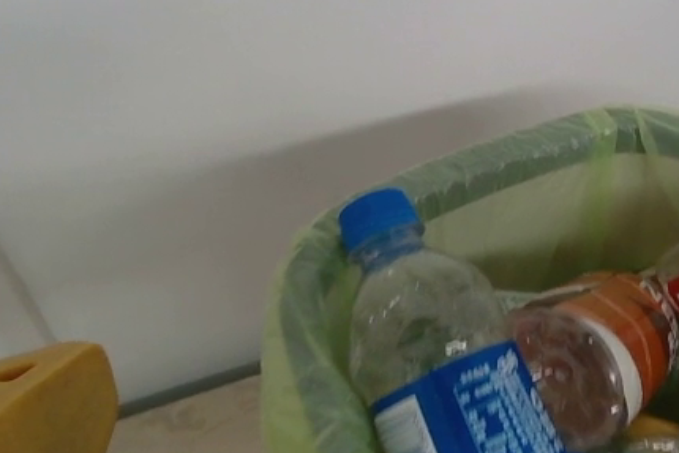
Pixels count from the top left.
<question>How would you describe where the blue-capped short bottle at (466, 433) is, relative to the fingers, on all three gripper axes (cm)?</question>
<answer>right: 1.6 centimeters / down: 9.2 centimeters / forward: 6.0 centimeters</answer>
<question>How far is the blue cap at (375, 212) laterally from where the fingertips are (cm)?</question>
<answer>left: 1.5 centimeters</answer>
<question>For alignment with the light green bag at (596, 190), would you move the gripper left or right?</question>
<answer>right</answer>
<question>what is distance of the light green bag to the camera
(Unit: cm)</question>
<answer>~33.5 centimeters</answer>
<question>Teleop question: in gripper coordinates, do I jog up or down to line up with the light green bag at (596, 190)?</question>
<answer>down</answer>
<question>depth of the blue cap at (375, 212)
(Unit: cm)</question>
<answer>~24.2 centimeters</answer>
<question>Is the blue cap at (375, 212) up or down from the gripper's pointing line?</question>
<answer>down</answer>
